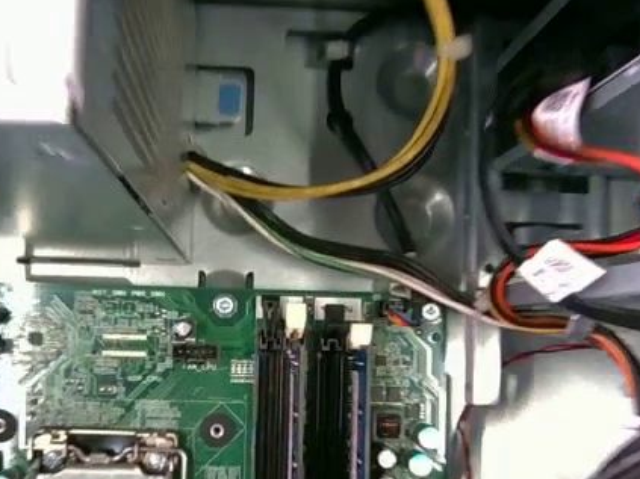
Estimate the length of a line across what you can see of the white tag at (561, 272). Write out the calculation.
Actual size ≈ 1.5 cm
Edge pixels: (538, 249), (580, 291)
Size in the image = √((580 - 538)² + (291 - 249)²) = 59 px
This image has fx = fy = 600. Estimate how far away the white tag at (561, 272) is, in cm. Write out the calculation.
Distance from the camera = focal length · actual size / size in the image = 600 · 1.5 / 59 = 15.3 cm
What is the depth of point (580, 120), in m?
0.159
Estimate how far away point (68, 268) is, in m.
0.212
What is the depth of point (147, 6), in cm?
11.4
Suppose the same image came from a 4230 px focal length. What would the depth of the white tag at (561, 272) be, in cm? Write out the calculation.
Distance from the camera = focal length · actual size / size in the image = 4230 · 1.5 / 59 = 107.5 cm
